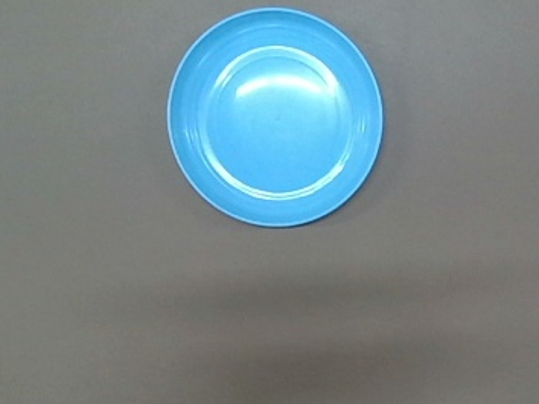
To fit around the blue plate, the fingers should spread 20 centimeters.
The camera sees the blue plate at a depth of 56 centimeters.
